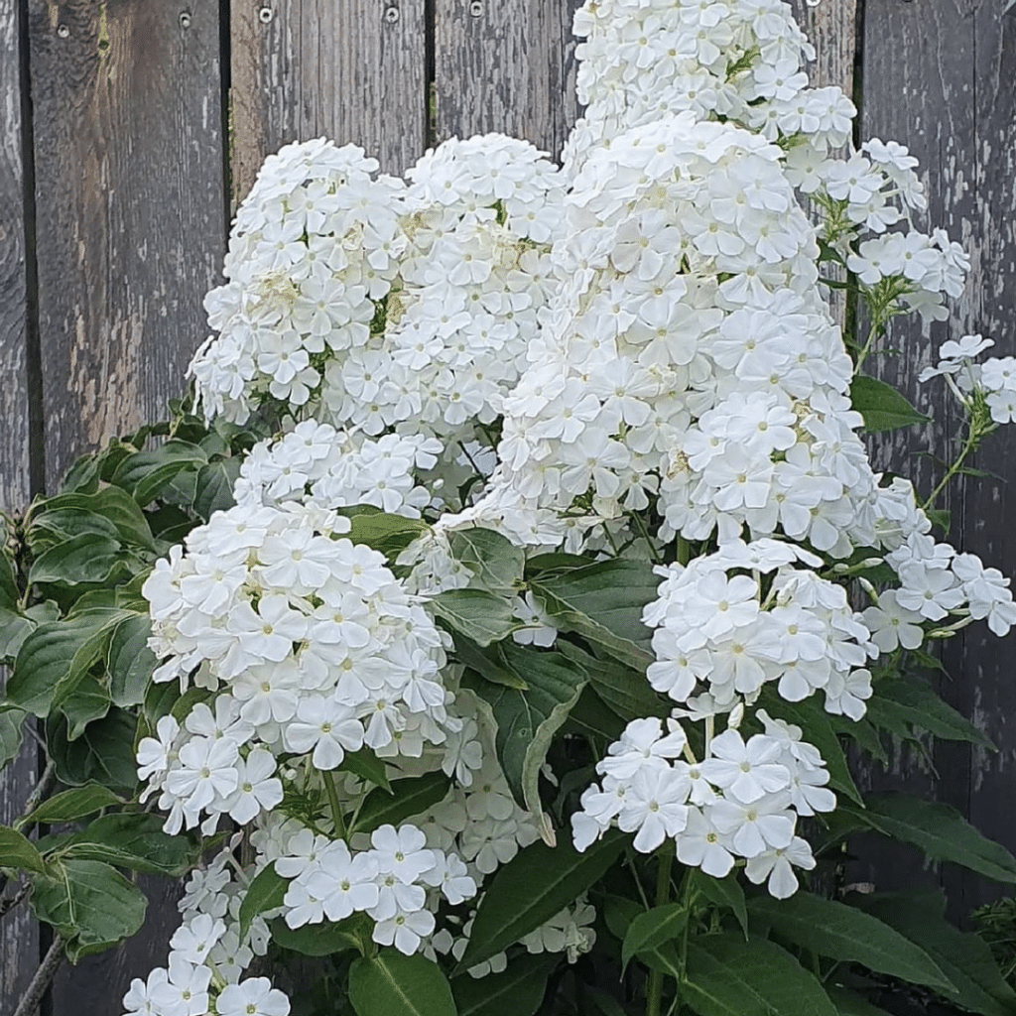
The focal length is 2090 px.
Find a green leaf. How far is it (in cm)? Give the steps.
Location: (848, 937)
Edges: (753, 900), (950, 985)
Size in the image = sqrt((950 - 753)^2 + (985 - 900)^2) = 215 px
True size: about 10.1 cm
Distance = focal length * true size / size in the image = 2090 * 10.1 / 215 = 98.2 cm
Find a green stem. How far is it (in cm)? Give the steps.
Location: (957, 464)
Edges: (925, 509), (980, 429)
Size in the image = sqrt((980 - 925)^2 + (509 - 429)^2) = 97 px
True size: about 5.5 cm
Distance = focal length * true size / size in the image = 2090 * 5.5 / 97 = 118.5 cm
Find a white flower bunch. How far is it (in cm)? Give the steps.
Location: (285, 661)
Edges: (154, 792), (382, 557)
Size in the image = sqrt((382 - 154)^2 + (792 - 557)^2) = 327 px
True size: about 14.2 cm
Distance = focal length * true size / size in the image = 2090 * 14.2 / 327 = 90.8 cm
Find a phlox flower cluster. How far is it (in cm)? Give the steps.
Location: (687, 356)
Edges: (675, 119), (696, 537)
Size in the image = sqrt((696 - 675)^2 + (537 - 119)^2) = 419 px
True size: about 19.3 cm
Distance = focal length * true size / size in the image = 2090 * 19.3 / 419 = 96.3 cm
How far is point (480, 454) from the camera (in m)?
1.16
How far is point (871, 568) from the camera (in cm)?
103.3
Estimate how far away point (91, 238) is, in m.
1.41
